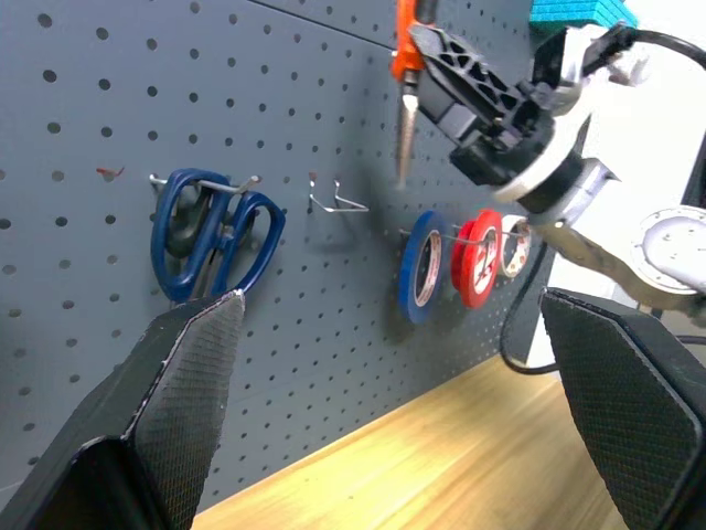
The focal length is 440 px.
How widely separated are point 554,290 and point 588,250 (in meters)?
0.207

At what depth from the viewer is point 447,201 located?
460 mm

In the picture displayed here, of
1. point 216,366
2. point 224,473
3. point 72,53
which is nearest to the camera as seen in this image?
point 216,366

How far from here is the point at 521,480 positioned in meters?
0.453

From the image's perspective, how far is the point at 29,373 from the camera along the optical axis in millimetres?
239

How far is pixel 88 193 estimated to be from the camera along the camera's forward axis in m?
0.232

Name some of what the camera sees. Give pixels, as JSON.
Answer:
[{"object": "blue roll", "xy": [421, 266]}, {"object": "bare hook", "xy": [337, 203]}]

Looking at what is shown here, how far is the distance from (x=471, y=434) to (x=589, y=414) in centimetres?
47.2

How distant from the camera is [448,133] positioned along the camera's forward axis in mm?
281

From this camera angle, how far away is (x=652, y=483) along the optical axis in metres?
0.066

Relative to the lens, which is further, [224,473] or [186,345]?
[224,473]

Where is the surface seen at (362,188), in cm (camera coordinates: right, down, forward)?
(1.0, -6.7, 36.9)

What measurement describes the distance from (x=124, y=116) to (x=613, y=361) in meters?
0.250

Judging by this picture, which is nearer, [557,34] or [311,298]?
[557,34]

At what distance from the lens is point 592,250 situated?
27.6 cm

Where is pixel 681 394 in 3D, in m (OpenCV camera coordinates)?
(0.048, 0.018, 0.062)

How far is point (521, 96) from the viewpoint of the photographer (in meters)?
0.257

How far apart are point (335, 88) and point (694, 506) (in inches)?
12.39
